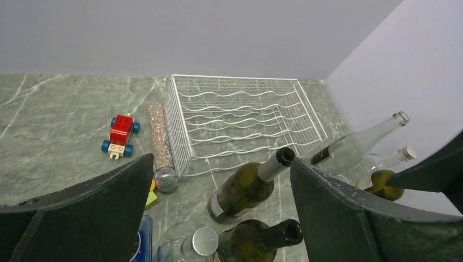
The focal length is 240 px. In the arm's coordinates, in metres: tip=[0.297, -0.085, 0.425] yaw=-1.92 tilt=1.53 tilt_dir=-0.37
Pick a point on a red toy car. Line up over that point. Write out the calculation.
Red toy car: pixel (124, 125)
Spot straight below the gripper: (162, 243)
Offset right in the image ≈ -0.113 m
Offset up in the image ≈ 0.238 m
Image right, in the arm's axes = (cos(yaw), sin(yaw)) = (cos(-1.92), sin(-1.92)) = (-0.342, -0.940)
Image up, in the arm's axes = (-sin(yaw), cos(yaw)) = (0.940, -0.342)
Move = offset right · image right + offset up · image up = -0.113 · (-0.342, -0.940) + 0.238 · (0.940, -0.342) = (0.262, 0.025) m
New position = tip + move = (0.297, -0.085) + (0.262, 0.025) = (0.559, -0.060) m
Length of the move = √(0.262² + 0.025²) = 0.263 m
Lined up to begin with (within 0.02 m)? 0.263 ≥ 0.02, so no
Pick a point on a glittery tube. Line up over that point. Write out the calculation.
Glittery tube: pixel (161, 147)
Spot straight below the gripper: (162, 243)
Offset right in the image ≈ -0.028 m
Offset up in the image ≈ 0.220 m
Image right, in the arm's axes = (cos(yaw), sin(yaw)) = (cos(-1.92), sin(-1.92)) = (-0.342, -0.940)
Image up, in the arm's axes = (-sin(yaw), cos(yaw)) = (0.940, -0.342)
Move = offset right · image right + offset up · image up = -0.028 · (-0.342, -0.940) + 0.220 · (0.940, -0.342) = (0.216, -0.049) m
New position = tip + move = (0.297, -0.085) + (0.216, -0.049) = (0.513, -0.134) m
Length of the move = √(0.216² + (-0.049)²) = 0.221 m
Lined up to begin with (within 0.02 m)? 0.221 ≥ 0.02, so no
